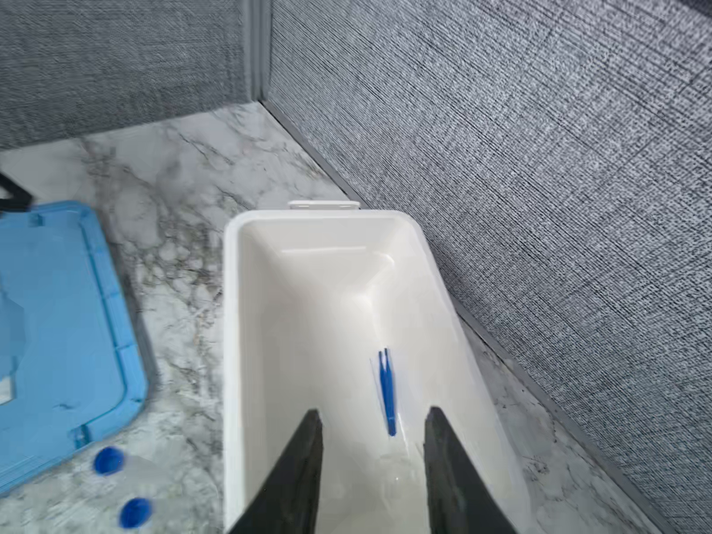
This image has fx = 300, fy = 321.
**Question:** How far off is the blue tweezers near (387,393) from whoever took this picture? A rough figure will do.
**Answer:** around 43cm

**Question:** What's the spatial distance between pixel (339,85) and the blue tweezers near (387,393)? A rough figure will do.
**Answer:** around 54cm

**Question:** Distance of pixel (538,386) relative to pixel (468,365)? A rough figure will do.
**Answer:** around 32cm

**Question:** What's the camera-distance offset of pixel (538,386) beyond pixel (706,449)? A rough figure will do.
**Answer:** around 14cm

